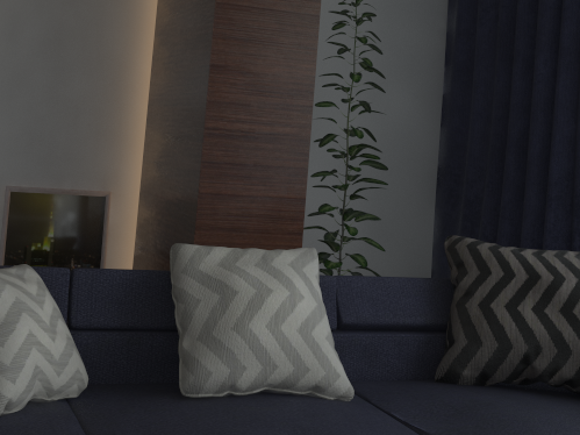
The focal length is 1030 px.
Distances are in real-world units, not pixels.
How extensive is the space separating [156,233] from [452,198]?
1670mm

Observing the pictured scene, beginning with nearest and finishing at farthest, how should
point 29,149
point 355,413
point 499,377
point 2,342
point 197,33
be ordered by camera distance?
point 2,342 → point 355,413 → point 499,377 → point 197,33 → point 29,149

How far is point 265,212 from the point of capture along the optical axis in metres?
4.19

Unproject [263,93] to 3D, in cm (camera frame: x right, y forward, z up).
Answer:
(-11, 413, 50)

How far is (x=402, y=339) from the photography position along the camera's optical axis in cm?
332

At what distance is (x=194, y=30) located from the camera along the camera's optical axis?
4.29 metres

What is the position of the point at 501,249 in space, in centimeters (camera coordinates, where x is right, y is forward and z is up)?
(69, 339, -10)

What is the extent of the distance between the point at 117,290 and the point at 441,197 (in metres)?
2.86

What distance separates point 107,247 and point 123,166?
0.40 metres

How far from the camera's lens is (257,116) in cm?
413

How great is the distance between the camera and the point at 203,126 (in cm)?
406

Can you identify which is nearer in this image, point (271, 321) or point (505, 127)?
point (271, 321)

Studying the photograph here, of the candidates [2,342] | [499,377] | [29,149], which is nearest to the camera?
[2,342]

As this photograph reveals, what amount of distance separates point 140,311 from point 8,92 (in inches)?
88.5

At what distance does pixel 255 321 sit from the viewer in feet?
9.51

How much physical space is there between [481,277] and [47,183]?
2.47 metres

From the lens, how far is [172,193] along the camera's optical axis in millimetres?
4455

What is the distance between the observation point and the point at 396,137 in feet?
18.1

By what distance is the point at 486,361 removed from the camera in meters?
3.21

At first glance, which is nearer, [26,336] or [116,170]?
[26,336]

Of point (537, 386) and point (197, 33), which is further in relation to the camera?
point (197, 33)

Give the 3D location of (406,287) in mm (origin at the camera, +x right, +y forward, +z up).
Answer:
(377, 3410, -223)

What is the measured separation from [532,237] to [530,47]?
2.94 feet
